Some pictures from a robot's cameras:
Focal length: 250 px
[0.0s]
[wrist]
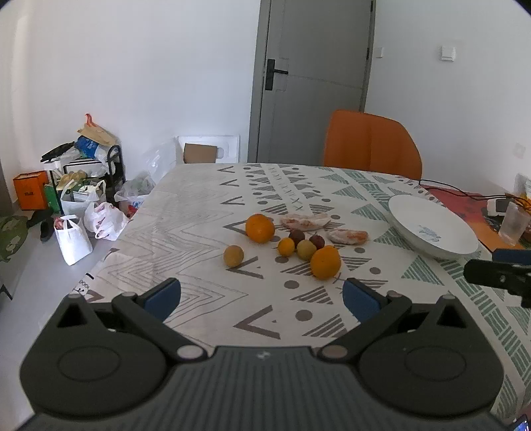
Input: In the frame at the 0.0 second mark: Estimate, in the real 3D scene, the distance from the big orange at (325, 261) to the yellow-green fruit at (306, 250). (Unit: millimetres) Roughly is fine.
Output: 38mm.
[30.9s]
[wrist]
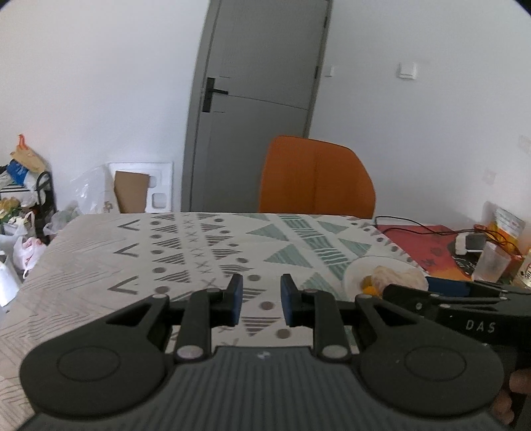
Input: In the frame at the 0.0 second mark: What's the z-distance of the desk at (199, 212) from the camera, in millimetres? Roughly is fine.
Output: 400mm.
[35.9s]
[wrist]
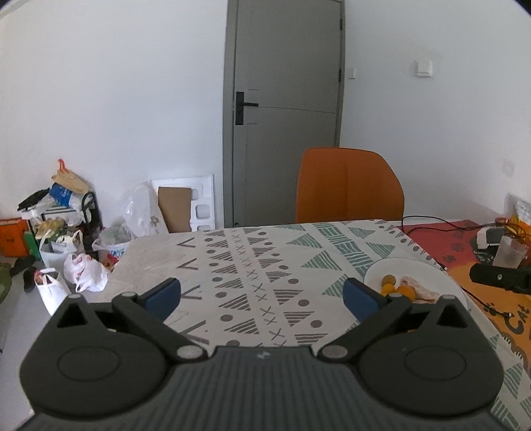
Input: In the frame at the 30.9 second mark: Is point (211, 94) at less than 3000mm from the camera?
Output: Yes.
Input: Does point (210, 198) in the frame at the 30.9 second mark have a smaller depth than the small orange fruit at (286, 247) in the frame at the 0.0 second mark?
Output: No.
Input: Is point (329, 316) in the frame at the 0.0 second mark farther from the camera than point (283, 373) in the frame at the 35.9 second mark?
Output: Yes.
